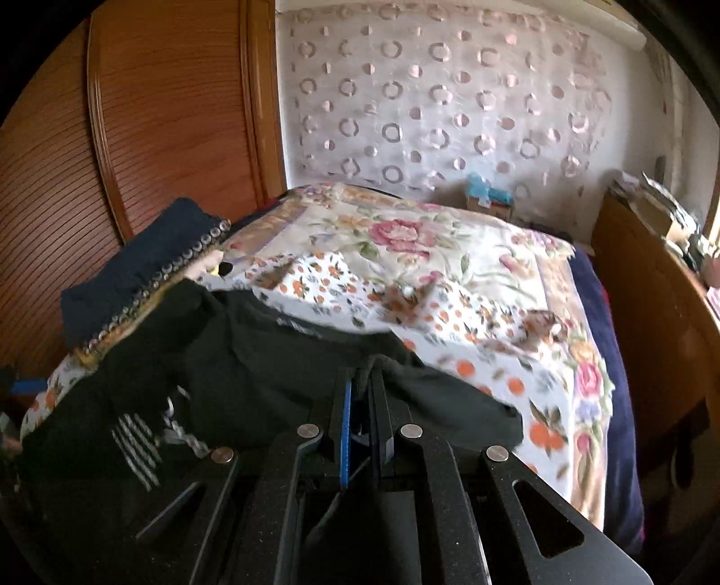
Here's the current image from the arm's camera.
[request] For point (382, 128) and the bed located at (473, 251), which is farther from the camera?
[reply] point (382, 128)
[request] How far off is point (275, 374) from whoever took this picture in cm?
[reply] 18.0
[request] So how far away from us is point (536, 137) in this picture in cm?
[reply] 121.8
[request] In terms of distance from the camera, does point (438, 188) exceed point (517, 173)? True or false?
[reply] True
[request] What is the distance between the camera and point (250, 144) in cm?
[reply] 100.8
